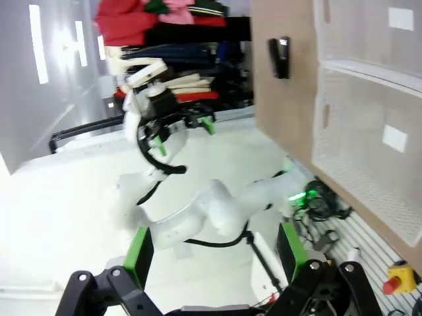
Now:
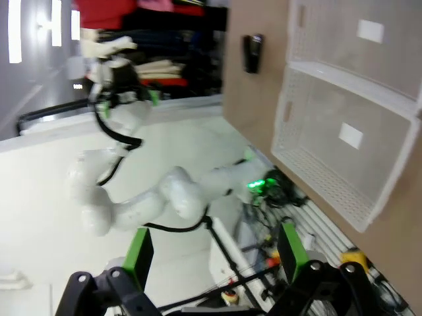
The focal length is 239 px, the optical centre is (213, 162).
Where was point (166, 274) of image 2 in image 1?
[207, 290]
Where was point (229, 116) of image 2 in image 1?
[263, 127]
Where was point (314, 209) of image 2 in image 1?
[358, 221]
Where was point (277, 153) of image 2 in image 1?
[317, 162]
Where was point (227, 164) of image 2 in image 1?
[266, 176]
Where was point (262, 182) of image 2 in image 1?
[303, 194]
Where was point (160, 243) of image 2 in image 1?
[201, 258]
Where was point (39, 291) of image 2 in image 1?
hidden
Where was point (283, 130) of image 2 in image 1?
[322, 138]
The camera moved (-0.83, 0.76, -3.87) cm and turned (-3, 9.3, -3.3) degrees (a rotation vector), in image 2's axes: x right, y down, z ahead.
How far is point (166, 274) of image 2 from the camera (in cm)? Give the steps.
Match in image 1: (207, 290)
Lens distortion: too large to triangulate
Depth by eye: about 256.0 cm
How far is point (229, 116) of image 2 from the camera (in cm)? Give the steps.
Match in image 1: (263, 127)
Lens distortion: small
With the camera's turn undone = (263, 127) rotated by (3, -9.3, 3.3) degrees = (226, 117)
Parallax in x = 226 - 229 = -3 px, too small to triangulate
Depth by eye: about 87.6 cm
